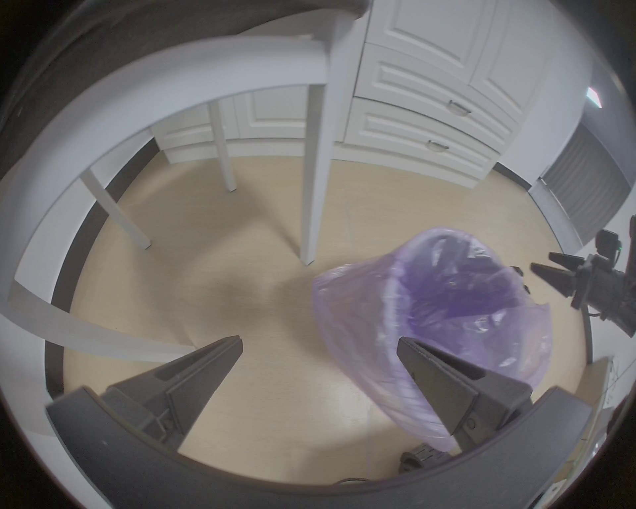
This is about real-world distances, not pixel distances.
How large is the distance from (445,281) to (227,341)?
266 mm

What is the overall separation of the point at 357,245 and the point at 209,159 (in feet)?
2.352

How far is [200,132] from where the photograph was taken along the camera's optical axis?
1.627 feet

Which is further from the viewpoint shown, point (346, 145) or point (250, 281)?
point (346, 145)

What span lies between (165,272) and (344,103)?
74.9 centimetres

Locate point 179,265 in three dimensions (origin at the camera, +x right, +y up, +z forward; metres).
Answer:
(-0.358, -0.026, 0.372)

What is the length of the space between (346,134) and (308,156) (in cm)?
52.1

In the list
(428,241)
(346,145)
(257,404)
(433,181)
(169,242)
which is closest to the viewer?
(428,241)

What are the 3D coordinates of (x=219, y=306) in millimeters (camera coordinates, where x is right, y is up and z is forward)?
(-216, -112, 338)

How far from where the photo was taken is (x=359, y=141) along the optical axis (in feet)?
1.911

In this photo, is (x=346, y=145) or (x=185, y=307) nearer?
(x=185, y=307)

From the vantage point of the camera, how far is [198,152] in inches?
22.80

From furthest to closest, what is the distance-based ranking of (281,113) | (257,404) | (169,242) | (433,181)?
(433,181)
(281,113)
(169,242)
(257,404)

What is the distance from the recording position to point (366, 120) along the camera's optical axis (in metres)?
0.506

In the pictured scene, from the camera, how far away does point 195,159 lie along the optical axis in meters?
0.605

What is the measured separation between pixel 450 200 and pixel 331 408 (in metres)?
0.866

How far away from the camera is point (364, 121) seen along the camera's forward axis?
0.509m

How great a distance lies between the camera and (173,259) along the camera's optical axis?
0.378 metres

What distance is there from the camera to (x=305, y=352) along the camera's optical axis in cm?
31.3

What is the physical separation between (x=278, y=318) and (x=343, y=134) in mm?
652

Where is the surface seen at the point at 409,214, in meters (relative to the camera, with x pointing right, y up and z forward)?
(0.319, 0.142, 0.542)

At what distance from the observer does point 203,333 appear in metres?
0.305

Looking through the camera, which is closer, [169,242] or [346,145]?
[169,242]
